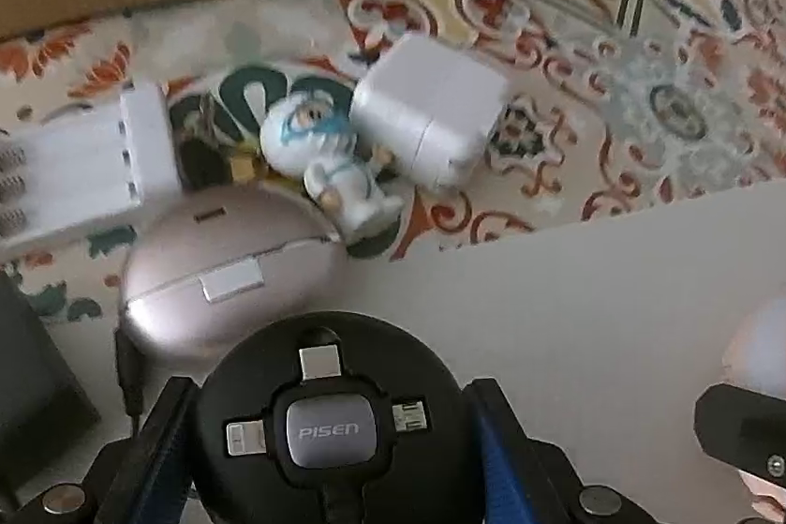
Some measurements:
### Would turning the camera right reduce the error in centring the black adapter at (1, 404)?
A) no
B) yes
A)

### A shout from the camera bounces off each object. Which of the black adapter or the white cube charger at (433, 104) sends its echo back slower?
A) the white cube charger
B) the black adapter
A)

### In a y-up frame laid over the photo, is the y component of the offset vector from the black adapter toward the white cube charger at (433, 104) negative or positive?
A) negative
B) positive
B)

### With x increasing toward the image's left edge, which of the white cube charger at (433, 104) or the black adapter has the smaller x?
A) the white cube charger
B) the black adapter
A)

### Suppose the robot spins its wrist half a turn around the camera's viewing axis. Would the white battery charger at (48, 185) then appear right or left of the white cube charger at (433, 104)?
A) left
B) right
B)

